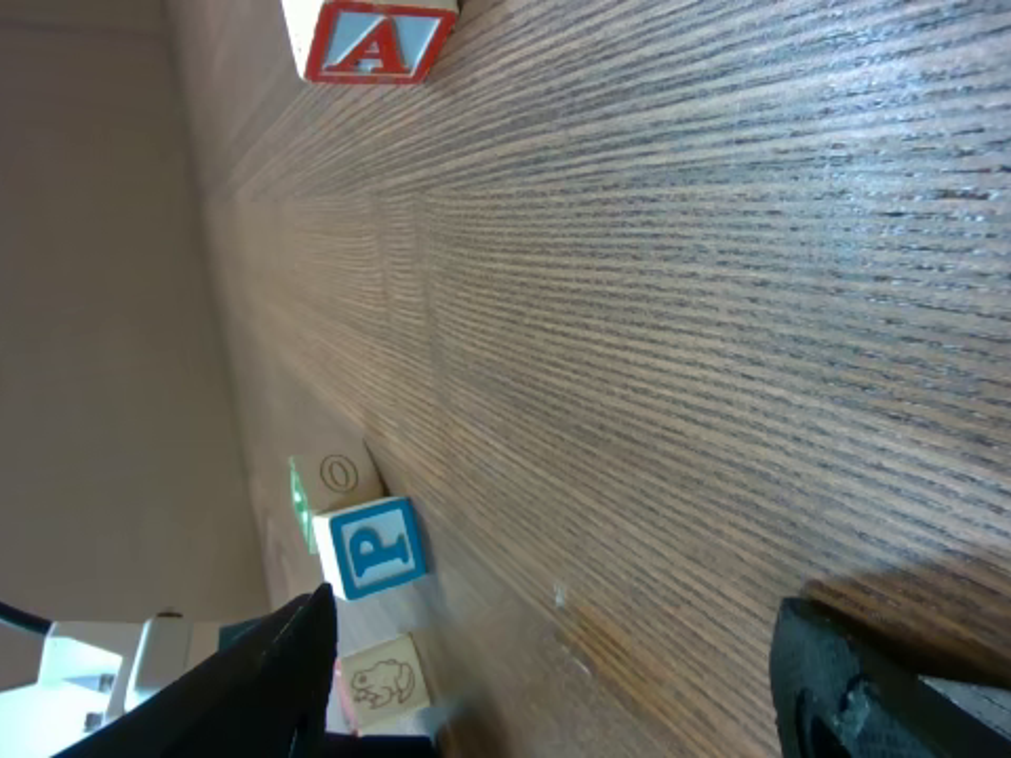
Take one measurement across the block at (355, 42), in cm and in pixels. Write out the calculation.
True span ≈ 3.3 cm
Endpoints: (291, 42), (443, 42)
Apparent span = 443 - 291 = 152 px
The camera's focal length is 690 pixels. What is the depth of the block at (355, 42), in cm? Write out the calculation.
Distance = focal length × true span / apparent span = 690 × 3.3 / 152 = 15.0 cm
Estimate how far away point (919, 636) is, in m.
0.078
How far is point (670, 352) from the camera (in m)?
0.106
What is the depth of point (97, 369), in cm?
66.5
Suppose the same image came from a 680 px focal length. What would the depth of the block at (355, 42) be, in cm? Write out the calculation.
Distance = focal length × true span / apparent span = 680 × 3.3 / 152 = 14.8 cm
